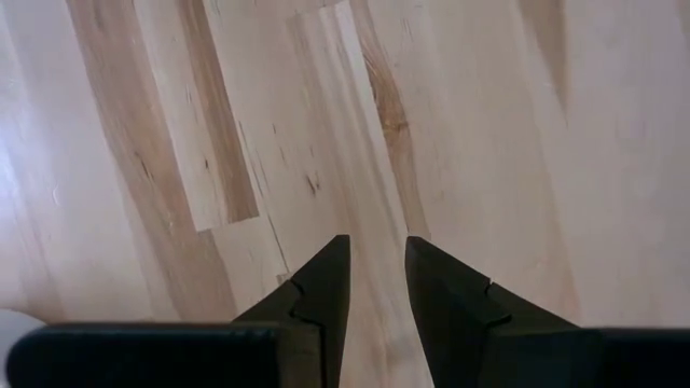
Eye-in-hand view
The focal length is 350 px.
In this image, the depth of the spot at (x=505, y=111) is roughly 206 mm.
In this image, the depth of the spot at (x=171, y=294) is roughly 229 mm.
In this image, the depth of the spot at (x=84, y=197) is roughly 231 mm.
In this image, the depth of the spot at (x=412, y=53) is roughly 209 mm.
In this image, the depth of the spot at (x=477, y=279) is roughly 75 mm.
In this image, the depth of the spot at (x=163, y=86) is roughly 222 mm.
